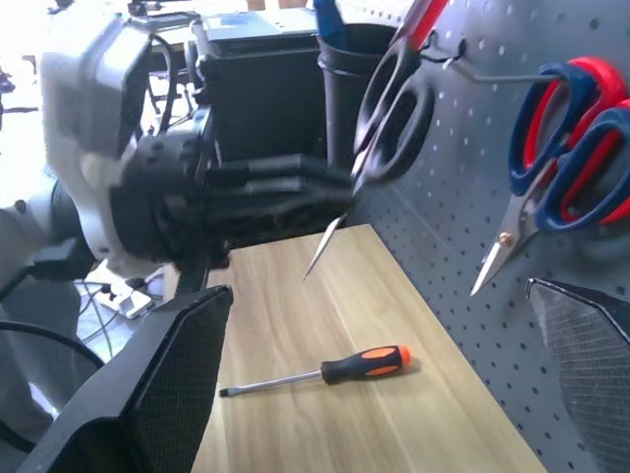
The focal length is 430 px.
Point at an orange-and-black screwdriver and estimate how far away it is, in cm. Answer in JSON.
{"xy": [373, 363], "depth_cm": 39.8}
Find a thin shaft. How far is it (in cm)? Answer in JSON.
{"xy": [235, 390], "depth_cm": 39.7}
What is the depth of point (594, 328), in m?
0.079
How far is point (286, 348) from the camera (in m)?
0.442
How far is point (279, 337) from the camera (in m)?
0.455
